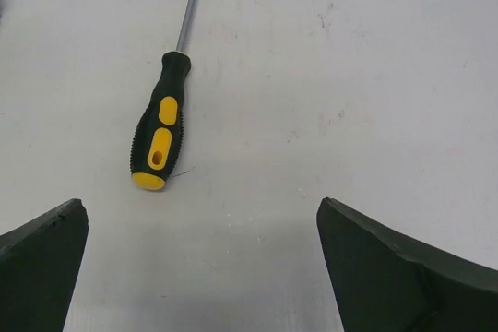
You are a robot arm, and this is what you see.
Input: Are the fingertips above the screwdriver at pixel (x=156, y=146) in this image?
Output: no
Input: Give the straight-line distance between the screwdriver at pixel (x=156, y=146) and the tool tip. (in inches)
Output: 2.7
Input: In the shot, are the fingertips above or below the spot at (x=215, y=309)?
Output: above
